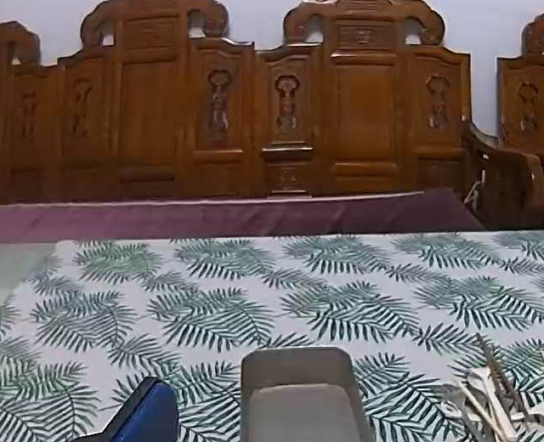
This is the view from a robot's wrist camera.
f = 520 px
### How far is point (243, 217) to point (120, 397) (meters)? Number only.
0.94

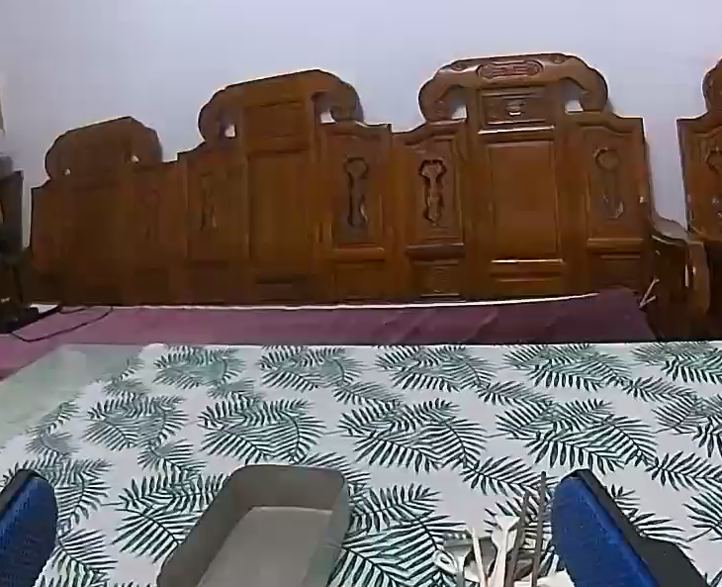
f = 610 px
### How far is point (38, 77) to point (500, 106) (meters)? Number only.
1.73

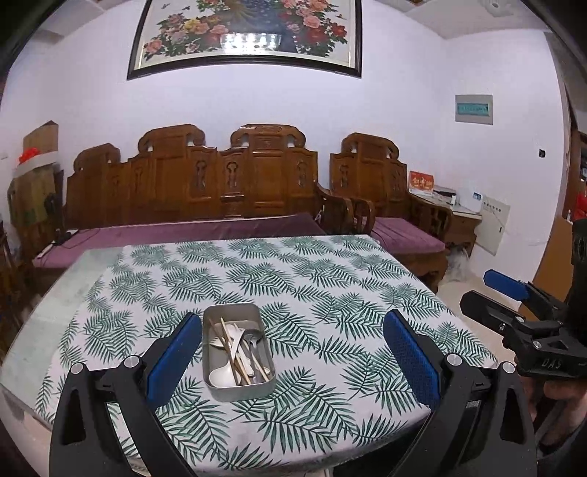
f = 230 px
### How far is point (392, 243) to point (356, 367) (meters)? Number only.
0.94

